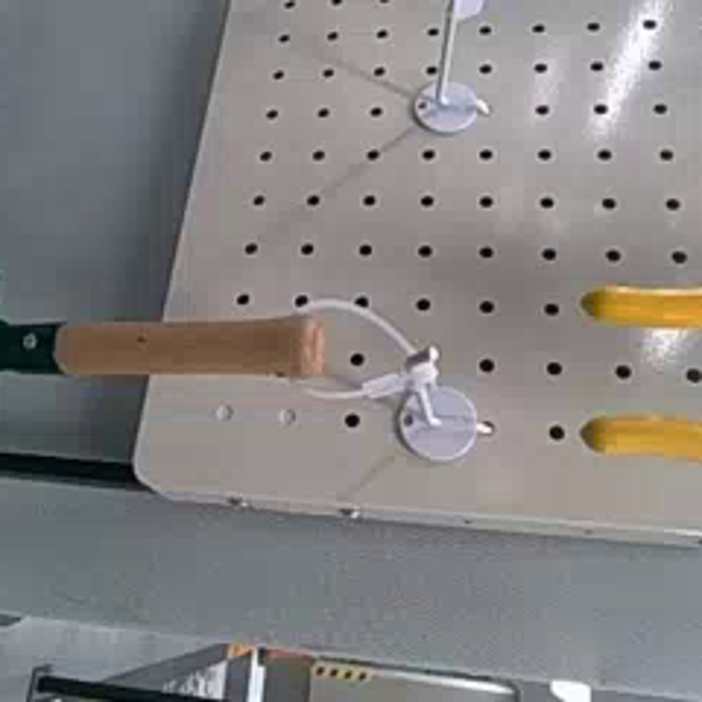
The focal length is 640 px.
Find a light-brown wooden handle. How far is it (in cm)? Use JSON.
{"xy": [261, 346], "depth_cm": 19.1}
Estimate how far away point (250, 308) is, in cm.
30.9
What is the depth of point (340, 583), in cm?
29.0
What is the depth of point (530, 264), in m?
0.298
